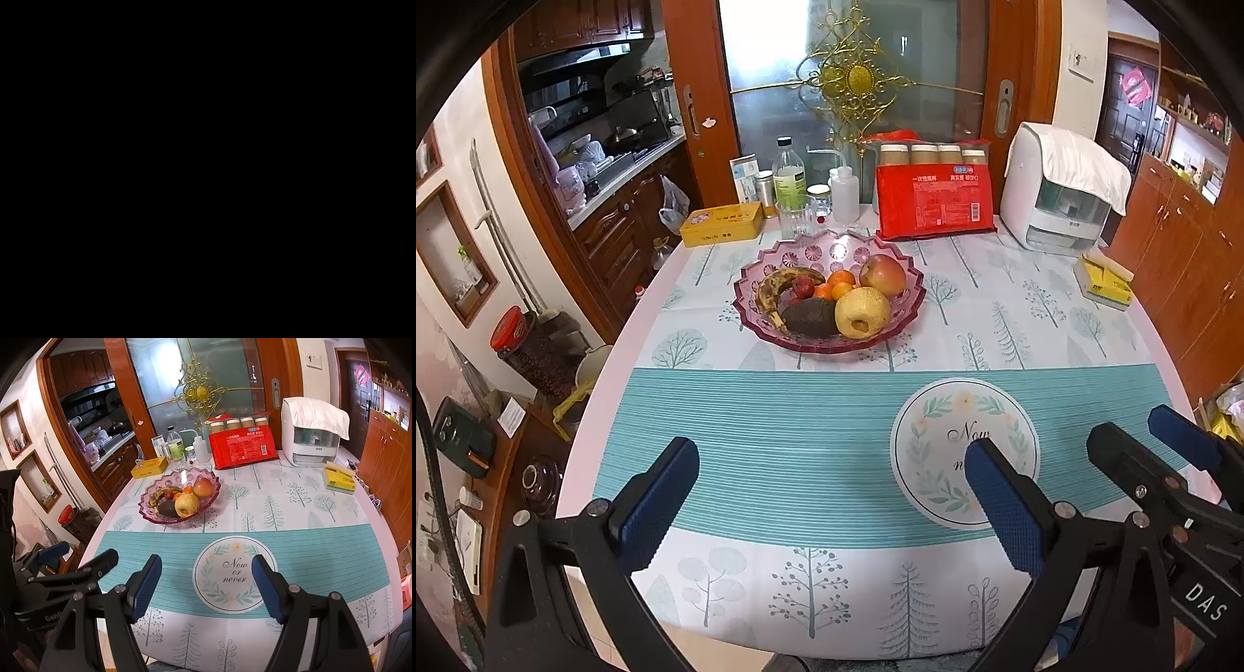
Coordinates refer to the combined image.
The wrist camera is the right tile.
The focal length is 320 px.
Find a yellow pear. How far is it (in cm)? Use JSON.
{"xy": [862, 312], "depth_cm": 38.3}
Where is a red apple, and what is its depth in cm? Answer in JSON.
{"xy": [882, 273], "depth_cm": 43.7}
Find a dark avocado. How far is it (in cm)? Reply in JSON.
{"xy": [809, 318], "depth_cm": 43.0}
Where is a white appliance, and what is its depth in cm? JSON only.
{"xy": [1062, 191], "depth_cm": 47.4}
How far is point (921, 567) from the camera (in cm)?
27.0
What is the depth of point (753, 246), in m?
0.644
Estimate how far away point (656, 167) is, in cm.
146.4
